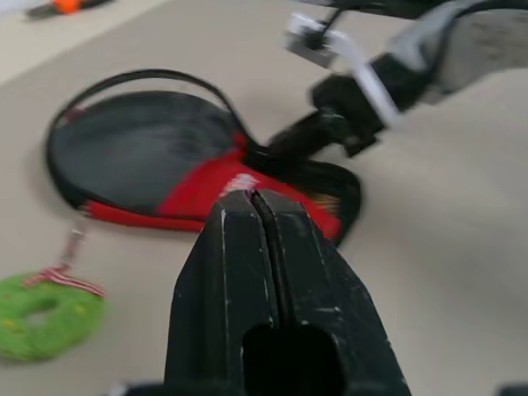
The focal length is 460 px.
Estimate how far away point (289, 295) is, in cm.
6.3
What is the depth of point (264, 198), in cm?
8.8
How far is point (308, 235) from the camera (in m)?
0.07
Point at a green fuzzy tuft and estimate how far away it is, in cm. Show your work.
Position in the image: (70, 313)
Opposite edges: (21, 358), (43, 282)
Span in pixels = sqrt((43 - 21)^2 + (358 - 282)^2) = 79 px
True span ≈ 4.8 cm
Depth = focal length * true span / span in pixels = 460 * 4.8 / 79 = 27.9 cm
